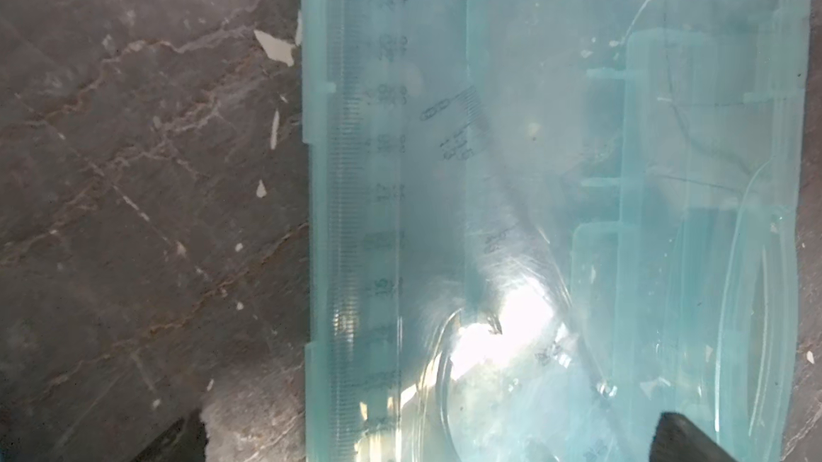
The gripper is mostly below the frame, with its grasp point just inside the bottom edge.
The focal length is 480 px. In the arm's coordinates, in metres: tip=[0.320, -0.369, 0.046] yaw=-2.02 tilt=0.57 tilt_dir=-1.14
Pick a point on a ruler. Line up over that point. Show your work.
Ruler: pixel (372, 216)
Where the gripper would land: (389, 391)
Gap right in the image ≈ -0.005 m
Gap up in the image ≈ 0.042 m
Image right, in the arm's axes = (cos(yaw), sin(yaw)) = (cos(-2.02), sin(-2.02)) = (-0.434, -0.901)
Image up, in the arm's axes = (-sin(yaw), cos(yaw)) = (0.901, -0.434)
Move = gap right · image right + gap up · image up = -0.005 · (-0.434, -0.901) + 0.042 · (0.901, -0.434) = (0.040, -0.014) m
New position = tip + move = (0.320, -0.369) + (0.040, -0.014) = (0.360, -0.383) m
Distance to move = √(0.040² + (-0.014)²) = 0.042 m
Lined up to begin with (within 0.02 m)? 0.042 ≥ 0.02, so no
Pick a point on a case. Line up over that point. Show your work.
Case: pixel (559, 105)
Where the gripper would land: (389, 391)
Gap right in the image ≈ 0.049 m
Gap up in the image ≈ 0.069 m
Image right, in the arm's axes = (cos(yaw), sin(yaw)) = (cos(-2.02), sin(-2.02)) = (-0.434, -0.901)
Image up, in the arm's axes = (-sin(yaw), cos(yaw)) = (0.901, -0.434)
Move = gap right · image right + gap up · image up = 0.049 · (-0.434, -0.901) + 0.069 · (0.901, -0.434) = (0.041, -0.074) m
New position = tip + move = (0.320, -0.369) + (0.041, -0.074) = (0.361, -0.443) m
Distance to move = √(0.041² + (-0.074)²) = 0.085 m
Lined up to begin with (within 0.02 m)? 0.085 ≥ 0.02, so no
